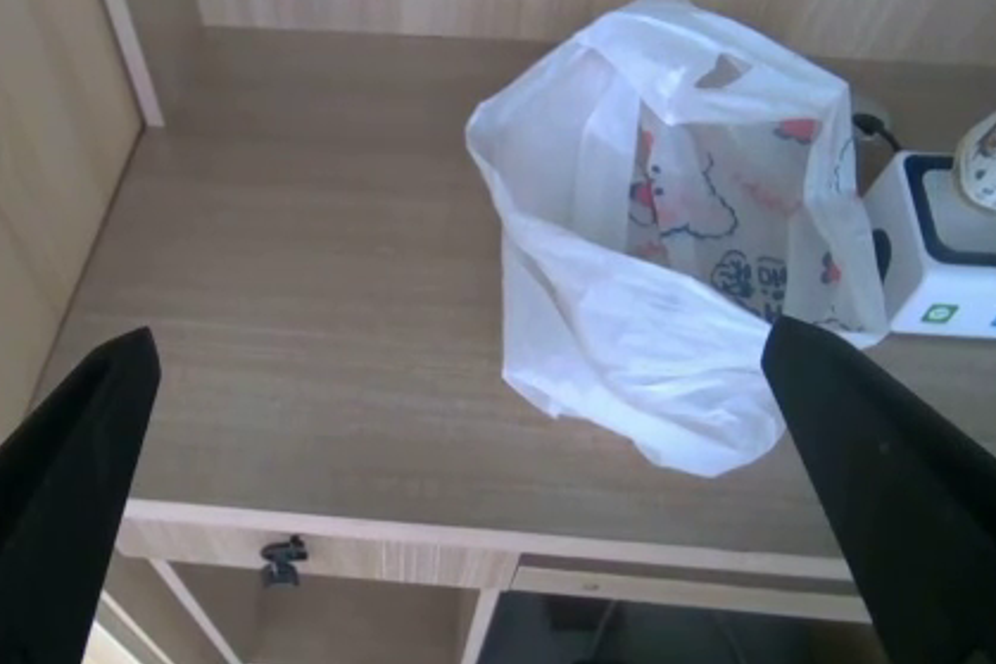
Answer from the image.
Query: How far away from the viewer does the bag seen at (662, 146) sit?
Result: Around 59.1 centimeters.
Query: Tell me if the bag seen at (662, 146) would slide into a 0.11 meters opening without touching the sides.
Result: nope
